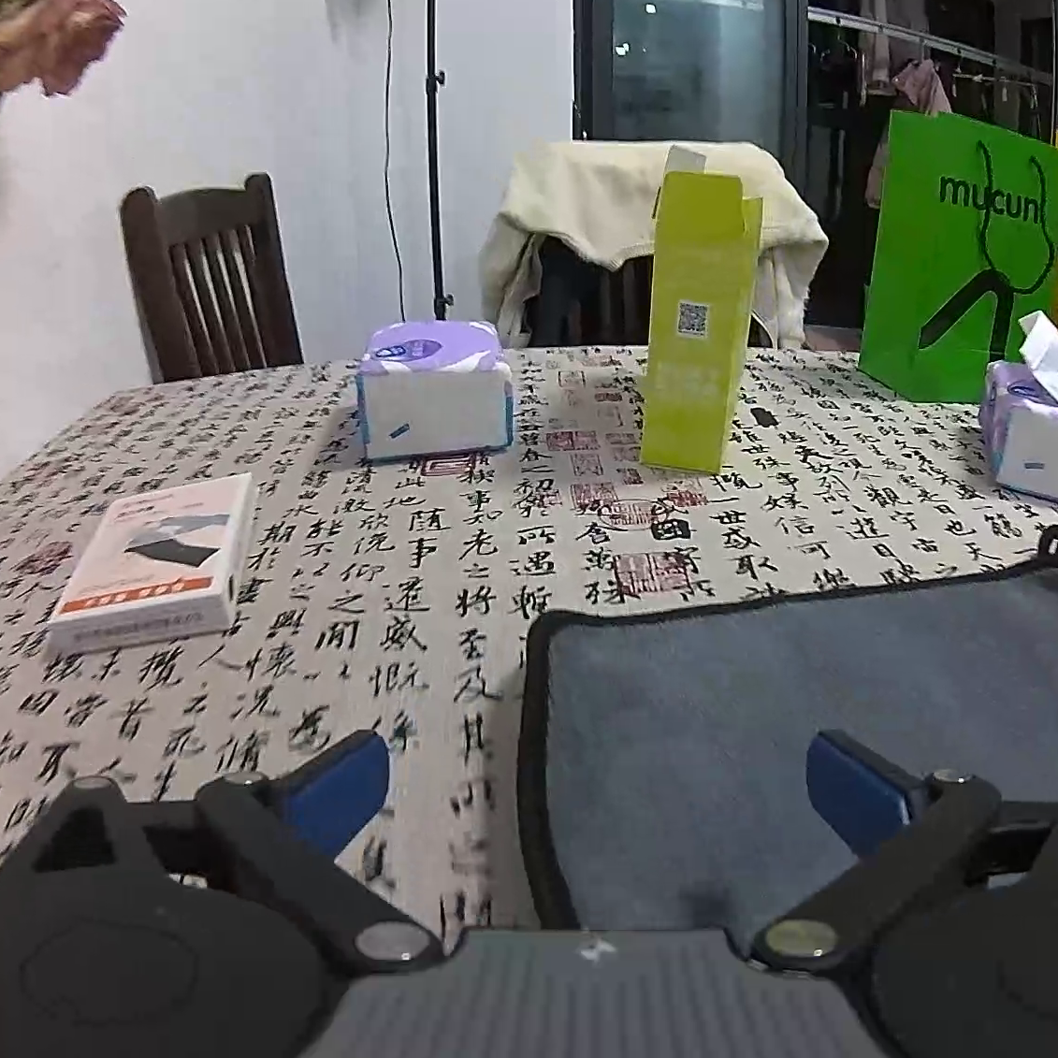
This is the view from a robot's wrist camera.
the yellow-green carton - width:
2.3 inches.
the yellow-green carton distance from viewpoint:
14.1 inches.
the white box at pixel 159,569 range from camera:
11.8 inches.
